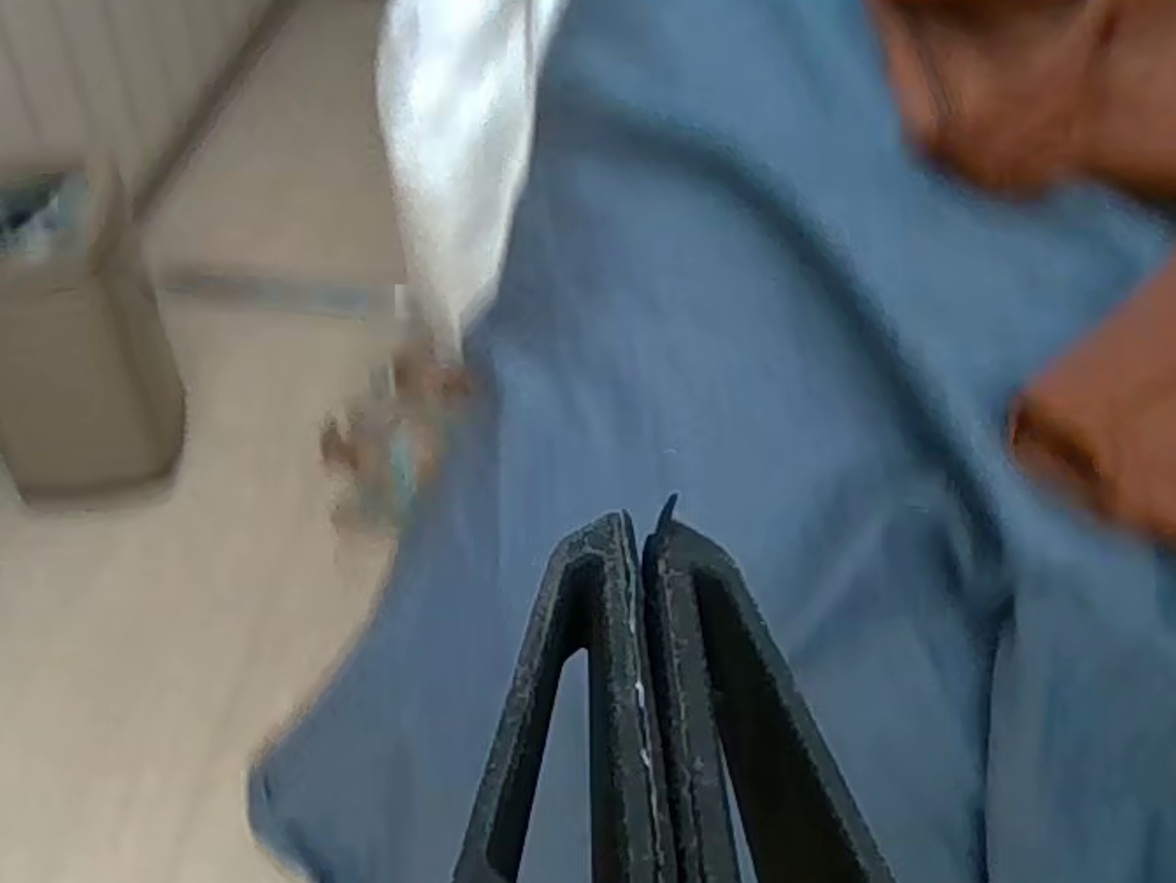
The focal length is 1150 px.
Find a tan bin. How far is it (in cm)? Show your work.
Location: (48, 318)
Opposite edges: (0, 167), (97, 490)
Size in pixels = √((97 - 0)² + (490 - 167)²) = 337 px
True size ≈ 31.0 cm
Depth = focal length × true size / size in pixels = 1150 × 31.0 / 337 = 105.8 cm
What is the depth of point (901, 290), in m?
0.412
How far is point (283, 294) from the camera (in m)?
1.390
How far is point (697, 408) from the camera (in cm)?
38.5
